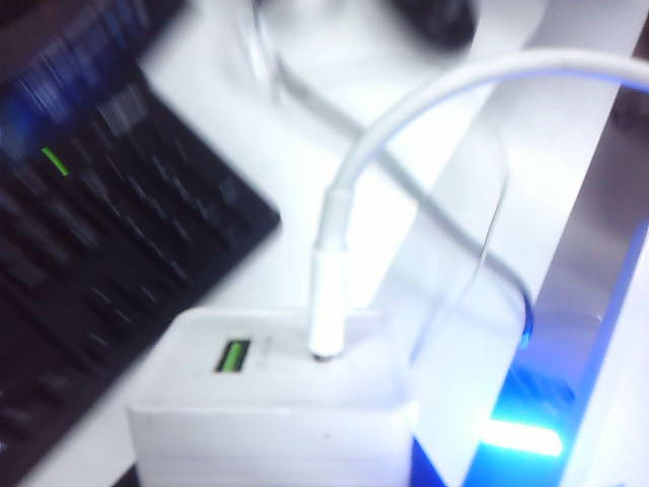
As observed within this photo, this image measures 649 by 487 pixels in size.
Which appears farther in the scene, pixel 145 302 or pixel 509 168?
pixel 509 168

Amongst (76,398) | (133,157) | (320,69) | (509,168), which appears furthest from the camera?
(509,168)

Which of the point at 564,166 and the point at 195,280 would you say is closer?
the point at 195,280

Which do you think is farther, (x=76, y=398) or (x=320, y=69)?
(x=320, y=69)

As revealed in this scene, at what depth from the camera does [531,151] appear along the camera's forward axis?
42.3 cm

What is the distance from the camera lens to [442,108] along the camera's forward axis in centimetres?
37.0

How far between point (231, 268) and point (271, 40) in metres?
0.185

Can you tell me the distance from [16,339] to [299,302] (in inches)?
6.44

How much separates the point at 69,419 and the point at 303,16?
32.4cm

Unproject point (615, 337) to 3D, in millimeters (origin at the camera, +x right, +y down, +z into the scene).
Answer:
(247, 81, 405)

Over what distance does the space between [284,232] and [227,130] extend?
87mm

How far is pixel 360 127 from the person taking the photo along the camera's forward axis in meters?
0.355

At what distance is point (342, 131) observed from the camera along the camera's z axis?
35.1 centimetres

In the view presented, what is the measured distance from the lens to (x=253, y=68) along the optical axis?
0.351m

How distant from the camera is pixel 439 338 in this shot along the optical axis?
38.1 cm

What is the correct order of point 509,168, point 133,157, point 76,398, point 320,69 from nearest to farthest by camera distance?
point 76,398 < point 133,157 < point 320,69 < point 509,168

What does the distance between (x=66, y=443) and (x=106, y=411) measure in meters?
0.028

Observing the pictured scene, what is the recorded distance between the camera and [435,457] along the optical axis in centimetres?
36.2

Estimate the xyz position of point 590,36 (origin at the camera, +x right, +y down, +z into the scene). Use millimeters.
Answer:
(259, -210, 465)

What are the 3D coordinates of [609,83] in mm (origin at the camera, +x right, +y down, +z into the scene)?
(272, -159, 455)

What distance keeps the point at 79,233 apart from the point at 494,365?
12.74 inches

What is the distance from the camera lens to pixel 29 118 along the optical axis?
289 mm

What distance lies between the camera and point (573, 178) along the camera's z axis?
0.426 metres
